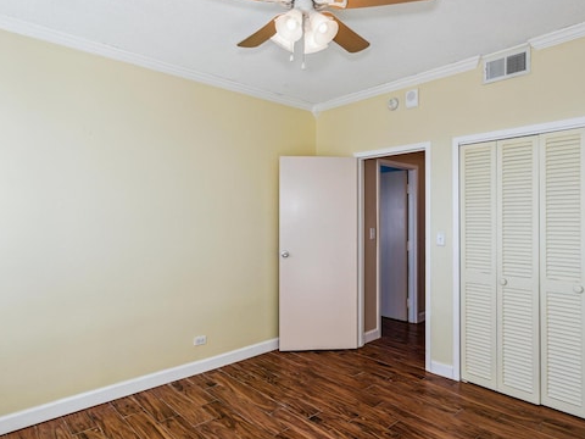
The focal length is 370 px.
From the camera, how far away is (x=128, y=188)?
2950mm

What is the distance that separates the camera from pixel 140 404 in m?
2.81

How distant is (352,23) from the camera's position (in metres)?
2.37

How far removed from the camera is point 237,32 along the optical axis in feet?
8.38

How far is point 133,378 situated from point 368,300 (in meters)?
2.34

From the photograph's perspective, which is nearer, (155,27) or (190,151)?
(155,27)

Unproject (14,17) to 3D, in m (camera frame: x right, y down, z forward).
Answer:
(-1.73, -1.26, 2.44)

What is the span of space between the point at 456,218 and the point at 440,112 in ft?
3.00

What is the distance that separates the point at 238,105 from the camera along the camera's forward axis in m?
3.56

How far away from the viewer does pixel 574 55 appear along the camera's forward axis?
2333 mm

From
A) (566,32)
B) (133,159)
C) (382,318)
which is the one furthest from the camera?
(382,318)

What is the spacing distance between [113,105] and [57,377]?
1.95 metres

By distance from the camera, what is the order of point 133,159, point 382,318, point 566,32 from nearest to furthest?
point 566,32 < point 133,159 < point 382,318

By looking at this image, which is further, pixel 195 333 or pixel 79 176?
pixel 195 333

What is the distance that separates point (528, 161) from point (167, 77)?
2883mm

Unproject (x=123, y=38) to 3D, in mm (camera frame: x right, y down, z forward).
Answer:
(-1166, -1262, 2665)

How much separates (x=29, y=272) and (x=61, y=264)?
0.58 feet

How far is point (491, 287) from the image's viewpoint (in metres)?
2.77

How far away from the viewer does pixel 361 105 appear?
3725 millimetres

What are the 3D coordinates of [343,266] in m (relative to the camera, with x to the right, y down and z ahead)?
(0.52, 0.47, 3.74)

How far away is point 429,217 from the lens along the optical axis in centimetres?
315

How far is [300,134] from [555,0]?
8.27ft
